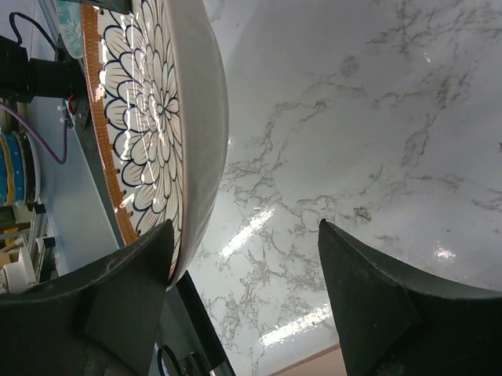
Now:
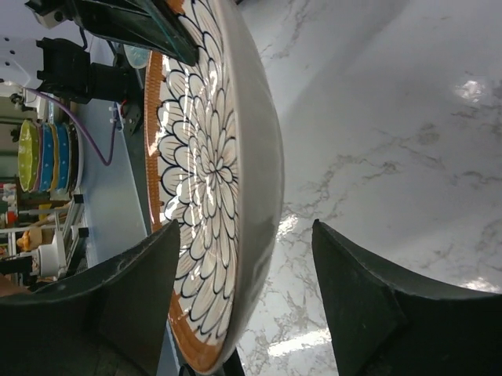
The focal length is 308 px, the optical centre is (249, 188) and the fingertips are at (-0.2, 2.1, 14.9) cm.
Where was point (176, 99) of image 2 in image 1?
[116, 59]
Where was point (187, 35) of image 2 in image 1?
out of view
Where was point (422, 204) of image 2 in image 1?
[352, 134]
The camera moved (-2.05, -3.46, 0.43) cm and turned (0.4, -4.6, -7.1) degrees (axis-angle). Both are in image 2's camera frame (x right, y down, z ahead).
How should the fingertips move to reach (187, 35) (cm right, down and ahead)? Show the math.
Match in image 1: out of view, so can't triangulate
Estimated depth: about 18.1 cm
Right of the camera = (x - centre x) * depth / focal length = (187 - 249) * 18.1 / 308 = -3.6 cm
Down from the camera = (y - centre y) * depth / focal length = (35 - 188) * 18.1 / 308 = -9.0 cm
From the fingertips = (right, down, depth) - fingertips = (-3.6, -9.0, 18.1) - (-0.2, 2.1, 14.9) = (-3.4, -11.1, 3.2) cm
Between the fingers? no
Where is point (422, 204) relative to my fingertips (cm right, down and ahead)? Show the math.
Match in image 1: (352, 134)
Lens distortion: small
Corrected for the turn = (352, 134) rotated by (-0.4, 4.6, 7.1) degrees = (386, 150)
Shift in y = 150 - 204 = -54 px
Pixels from centre = 150 - 188 = -38 px
Depth = (focal length * move down - pixels from centre * move ahead) / shift = (308 * (-3.46) - (-38) * 0.43) / (-54) = (-1065.68 - (-16.34)) / (-54) = -1049.34 / (-54) = 19.4 cm
Right of the camera = (x - centre x) * depth / focal length = (422 - 249) * 19.4 / 308 = 10.9 cm
Down from the camera = (y - centre y) * depth / focal length = (204 - 188) * 19.4 / 308 = 1.0 cm
From the fingertips = (right, down, depth) - fingertips = (10.9, 1.0, 19.4) - (-0.2, 2.1, 14.9) = (11.1, -1.1, 4.5) cm
Between the fingers? no
